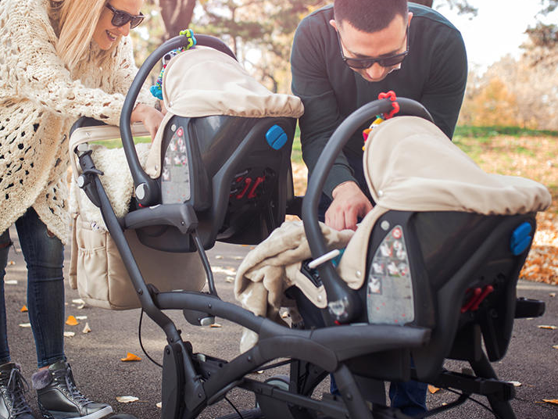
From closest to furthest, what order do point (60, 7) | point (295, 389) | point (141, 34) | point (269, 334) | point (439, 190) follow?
point (439, 190) → point (269, 334) → point (295, 389) → point (60, 7) → point (141, 34)

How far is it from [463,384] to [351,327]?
49 centimetres

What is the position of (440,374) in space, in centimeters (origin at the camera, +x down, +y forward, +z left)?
(47, 203, -46)

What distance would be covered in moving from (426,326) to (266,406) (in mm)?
662

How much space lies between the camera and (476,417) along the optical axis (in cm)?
339

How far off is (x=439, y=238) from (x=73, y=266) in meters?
1.62

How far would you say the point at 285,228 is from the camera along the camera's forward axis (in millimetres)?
2012

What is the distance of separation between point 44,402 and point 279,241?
5.49ft

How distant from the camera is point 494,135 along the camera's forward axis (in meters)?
23.8

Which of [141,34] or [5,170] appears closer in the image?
[5,170]

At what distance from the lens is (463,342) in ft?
6.56

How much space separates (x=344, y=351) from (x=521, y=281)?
538cm

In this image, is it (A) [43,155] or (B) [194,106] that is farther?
(A) [43,155]

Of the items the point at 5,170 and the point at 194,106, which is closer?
the point at 194,106

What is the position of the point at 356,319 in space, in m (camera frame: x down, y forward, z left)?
(0.29, 1.88, -0.21)

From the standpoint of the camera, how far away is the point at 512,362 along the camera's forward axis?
14.0ft

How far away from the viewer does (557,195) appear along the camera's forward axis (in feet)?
50.4

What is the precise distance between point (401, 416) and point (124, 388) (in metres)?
2.07

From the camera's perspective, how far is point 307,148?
8.85 feet

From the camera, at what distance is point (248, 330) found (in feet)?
7.02

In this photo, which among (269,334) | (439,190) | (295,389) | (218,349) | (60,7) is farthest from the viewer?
(218,349)

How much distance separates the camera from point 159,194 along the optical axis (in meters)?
2.36

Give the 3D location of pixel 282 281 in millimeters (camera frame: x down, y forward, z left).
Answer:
(213, 2067, -10)
